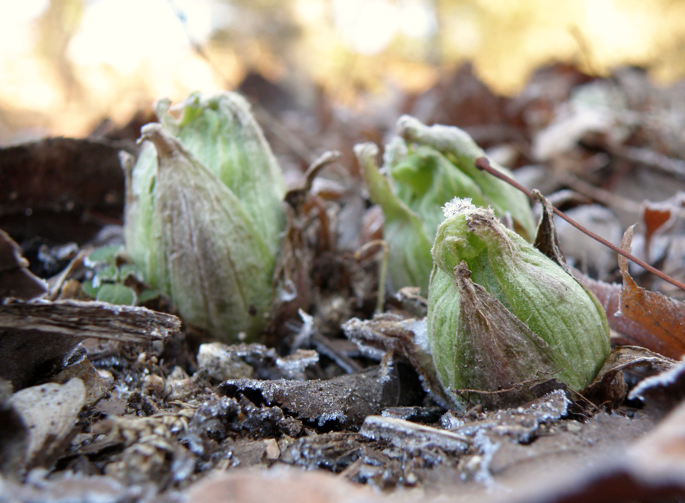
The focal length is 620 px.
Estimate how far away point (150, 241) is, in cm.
14.5
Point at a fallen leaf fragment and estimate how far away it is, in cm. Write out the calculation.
Location: (614, 374)
Opposite edges: (585, 397), (655, 353)
Apparent span = sqrt((655 - 585)^2 + (397 - 353)^2) = 83 px
Real span ≈ 1.5 cm
Depth = focal length * real span / apparent span = 620 * 1.5 / 83 = 11.2 cm
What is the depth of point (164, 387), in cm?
12.6
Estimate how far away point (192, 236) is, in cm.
14.0
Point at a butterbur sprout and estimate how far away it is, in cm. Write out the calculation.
Location: (207, 213)
Opposite edges: (192, 94), (223, 341)
Apparent span = sqrt((223 - 192)^2 + (341 - 94)^2) = 249 px
Real span ≈ 5.8 cm
Depth = focal length * real span / apparent span = 620 * 5.8 / 249 = 14.4 cm
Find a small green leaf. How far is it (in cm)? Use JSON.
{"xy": [116, 294], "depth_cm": 13.7}
